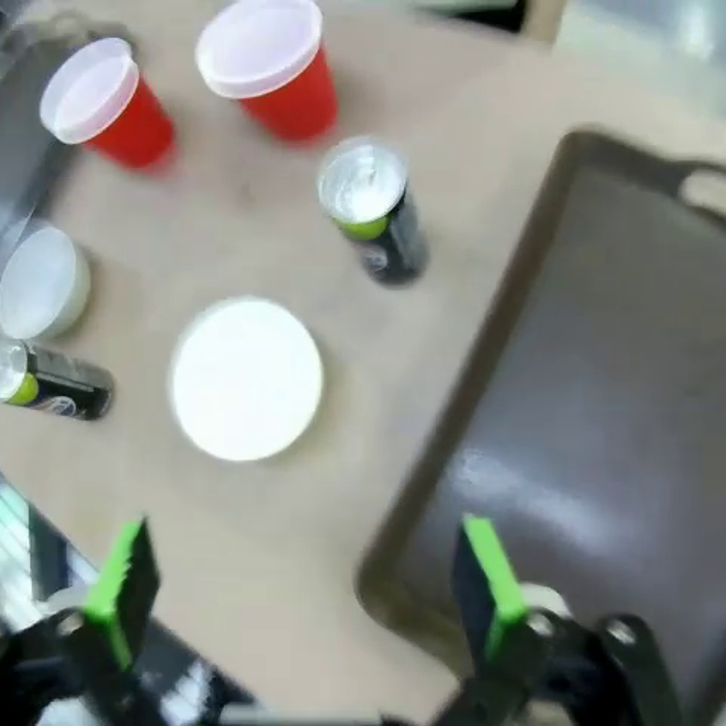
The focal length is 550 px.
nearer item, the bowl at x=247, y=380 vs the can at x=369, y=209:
the can
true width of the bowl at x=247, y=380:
116 millimetres
